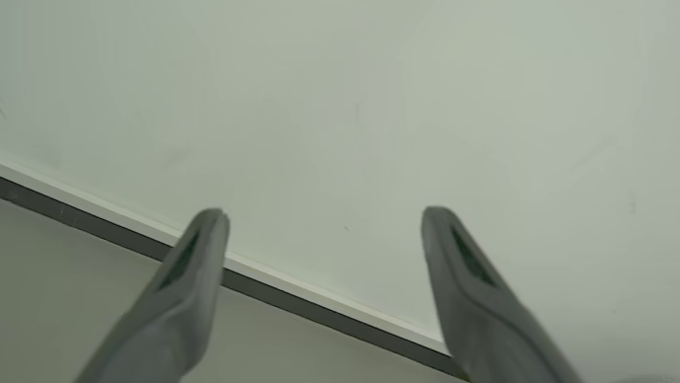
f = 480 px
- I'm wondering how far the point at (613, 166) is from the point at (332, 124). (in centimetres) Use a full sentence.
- Measured point to point, the point at (332, 124) and the point at (613, 166) are 39.5 cm apart.
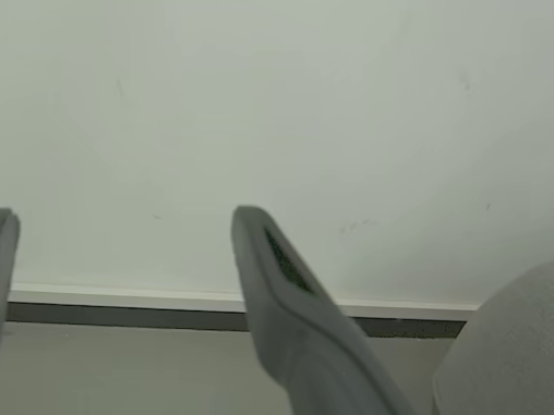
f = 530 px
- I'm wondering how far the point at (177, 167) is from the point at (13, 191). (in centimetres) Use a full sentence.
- Measured point to point, the point at (13, 191) and the point at (177, 167) are 21.1 cm apart.
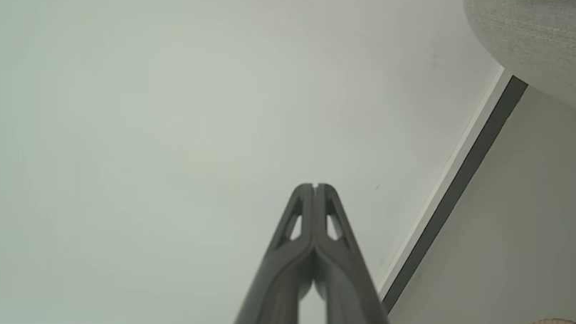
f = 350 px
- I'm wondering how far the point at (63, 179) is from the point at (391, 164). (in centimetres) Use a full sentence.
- Measured point to point, the point at (391, 164) and the point at (63, 179) are 64.6 cm apart.
